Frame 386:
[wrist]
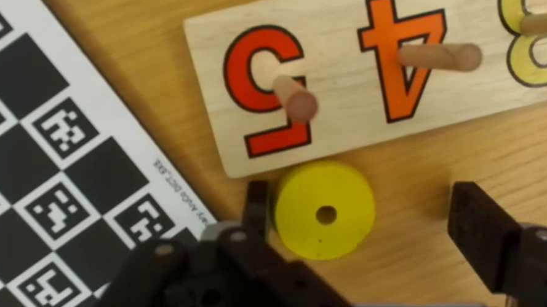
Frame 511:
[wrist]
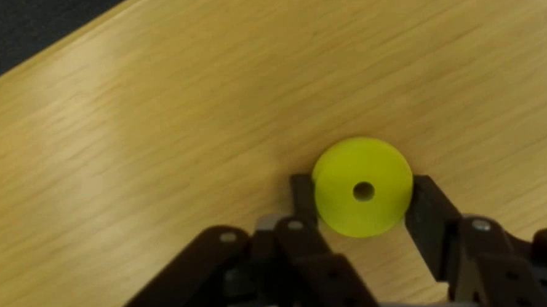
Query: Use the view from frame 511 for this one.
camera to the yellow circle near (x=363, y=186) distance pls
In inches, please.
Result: approx. 6.4in
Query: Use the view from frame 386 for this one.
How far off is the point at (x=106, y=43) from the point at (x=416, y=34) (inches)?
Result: approx. 3.9in
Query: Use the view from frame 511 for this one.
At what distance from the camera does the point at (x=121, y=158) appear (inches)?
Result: approx. 6.6in
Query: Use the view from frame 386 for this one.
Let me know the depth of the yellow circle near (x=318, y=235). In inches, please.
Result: approx. 6.2in
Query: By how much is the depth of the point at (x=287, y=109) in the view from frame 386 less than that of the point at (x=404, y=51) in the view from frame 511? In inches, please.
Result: 2.6in
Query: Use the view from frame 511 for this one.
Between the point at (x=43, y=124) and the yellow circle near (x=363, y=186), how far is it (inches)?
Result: approx. 4.6in
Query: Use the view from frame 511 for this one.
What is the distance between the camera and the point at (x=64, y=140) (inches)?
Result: approx. 6.5in
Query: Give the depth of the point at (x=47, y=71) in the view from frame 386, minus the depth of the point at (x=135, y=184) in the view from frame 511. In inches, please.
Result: -1.1in
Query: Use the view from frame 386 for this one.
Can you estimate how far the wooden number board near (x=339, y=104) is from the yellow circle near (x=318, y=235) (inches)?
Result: approx. 1.8in
